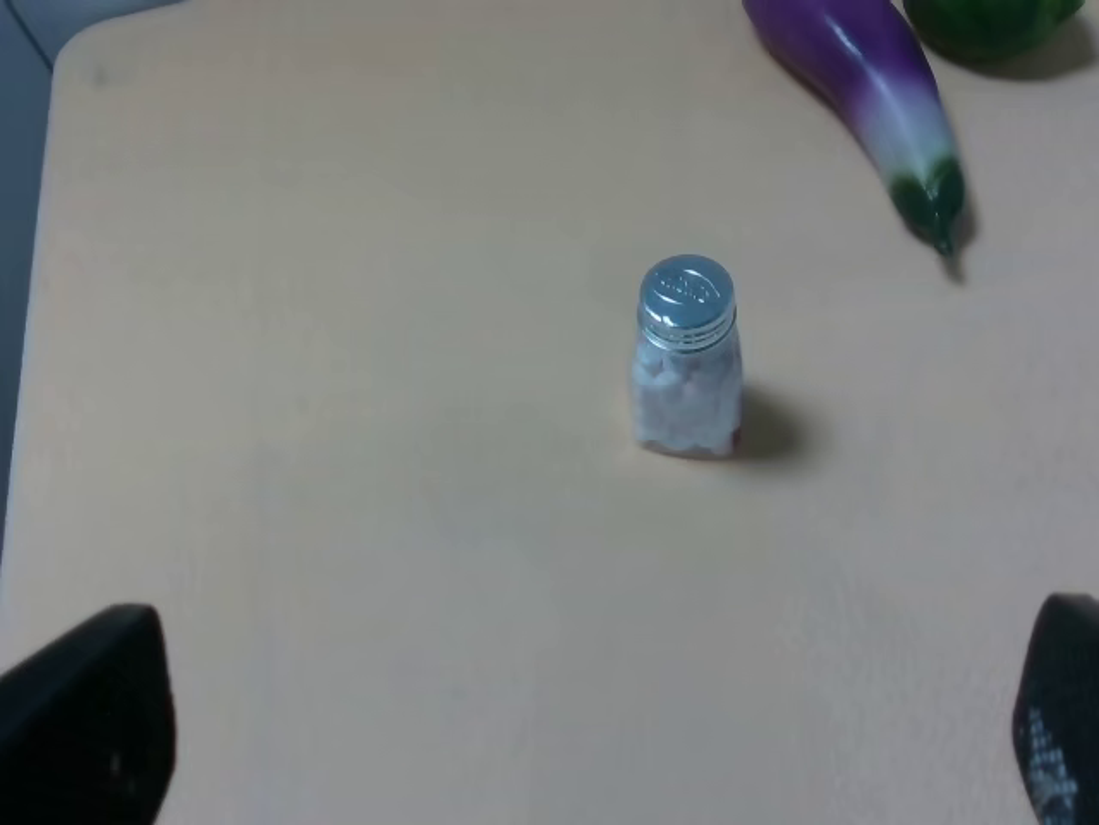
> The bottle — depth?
~35 cm
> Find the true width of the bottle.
~3 cm
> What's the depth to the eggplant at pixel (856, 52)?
~45 cm
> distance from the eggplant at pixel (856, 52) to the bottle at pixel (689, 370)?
~20 cm
